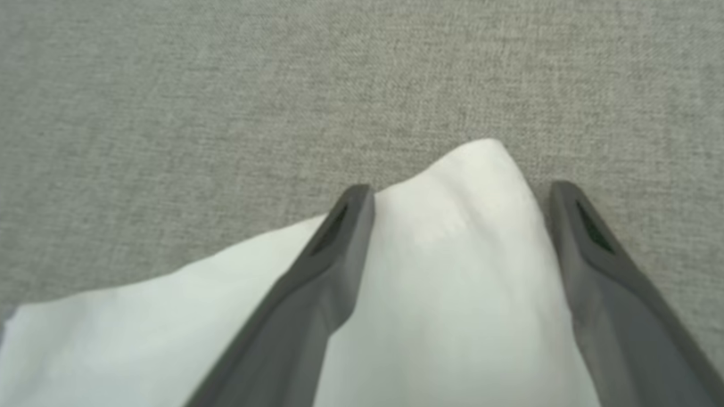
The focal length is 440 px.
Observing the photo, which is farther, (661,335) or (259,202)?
(259,202)

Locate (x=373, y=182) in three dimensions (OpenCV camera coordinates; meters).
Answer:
(0.003, -0.005, 0.112)

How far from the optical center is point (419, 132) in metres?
0.113

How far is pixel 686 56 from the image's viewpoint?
9.8 cm

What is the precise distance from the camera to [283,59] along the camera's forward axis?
0.440 feet

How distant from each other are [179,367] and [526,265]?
82 mm

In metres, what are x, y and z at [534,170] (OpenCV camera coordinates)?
(0.042, -0.008, 0.101)

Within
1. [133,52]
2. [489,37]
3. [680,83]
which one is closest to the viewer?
[680,83]

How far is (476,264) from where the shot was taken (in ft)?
0.317

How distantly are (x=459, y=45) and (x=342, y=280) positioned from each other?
0.073 m

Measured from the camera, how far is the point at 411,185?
0.357 feet

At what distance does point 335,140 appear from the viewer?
11.9cm

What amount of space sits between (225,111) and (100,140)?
0.040 m

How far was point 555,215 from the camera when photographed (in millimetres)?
93

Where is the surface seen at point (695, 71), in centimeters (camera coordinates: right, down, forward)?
(8.5, -3.3, 9.6)

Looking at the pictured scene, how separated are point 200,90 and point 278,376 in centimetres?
9.8

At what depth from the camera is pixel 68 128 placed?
0.489ft

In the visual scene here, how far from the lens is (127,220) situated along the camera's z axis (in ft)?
0.430

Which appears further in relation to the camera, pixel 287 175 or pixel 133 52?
pixel 133 52

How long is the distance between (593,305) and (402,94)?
2.83 inches

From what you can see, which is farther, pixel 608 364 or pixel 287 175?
pixel 287 175

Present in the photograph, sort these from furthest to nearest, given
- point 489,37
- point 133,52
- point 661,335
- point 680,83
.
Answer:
point 133,52, point 489,37, point 680,83, point 661,335

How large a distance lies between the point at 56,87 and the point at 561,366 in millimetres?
172
